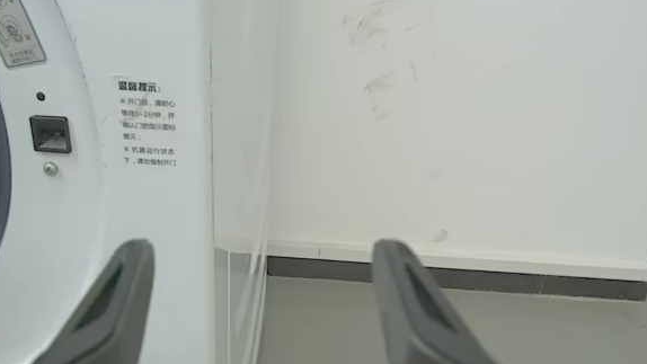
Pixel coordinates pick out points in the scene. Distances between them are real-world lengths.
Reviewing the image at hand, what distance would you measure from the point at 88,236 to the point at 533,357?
0.77 m

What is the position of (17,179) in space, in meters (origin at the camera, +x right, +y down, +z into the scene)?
(-0.191, -0.002, 0.327)

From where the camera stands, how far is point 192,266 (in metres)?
0.33

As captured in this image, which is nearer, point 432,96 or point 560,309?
point 432,96

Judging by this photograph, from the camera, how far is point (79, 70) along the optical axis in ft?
0.97

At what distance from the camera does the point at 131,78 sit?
0.923ft

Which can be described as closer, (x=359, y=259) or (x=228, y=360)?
(x=228, y=360)

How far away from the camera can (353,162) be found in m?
0.96

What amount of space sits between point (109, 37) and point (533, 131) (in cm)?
79.8

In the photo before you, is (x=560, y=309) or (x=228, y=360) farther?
(x=560, y=309)

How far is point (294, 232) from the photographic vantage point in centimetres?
101.7

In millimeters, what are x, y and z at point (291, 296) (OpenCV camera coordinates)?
(-59, 207, 988)

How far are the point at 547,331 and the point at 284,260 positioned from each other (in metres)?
0.46

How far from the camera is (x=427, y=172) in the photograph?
96.7cm

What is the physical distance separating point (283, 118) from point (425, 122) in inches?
9.09

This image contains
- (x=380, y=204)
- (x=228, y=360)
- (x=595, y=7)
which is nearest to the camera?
(x=228, y=360)

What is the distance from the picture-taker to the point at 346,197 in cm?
98.8

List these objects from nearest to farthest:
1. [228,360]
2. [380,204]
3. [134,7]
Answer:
1. [134,7]
2. [228,360]
3. [380,204]

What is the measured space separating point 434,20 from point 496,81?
13.8 cm

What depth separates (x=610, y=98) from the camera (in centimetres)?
92.1

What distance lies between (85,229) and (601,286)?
38.07 inches

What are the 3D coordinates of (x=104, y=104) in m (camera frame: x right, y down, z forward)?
(-0.117, -0.042, 0.286)

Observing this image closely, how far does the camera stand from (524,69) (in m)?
0.91
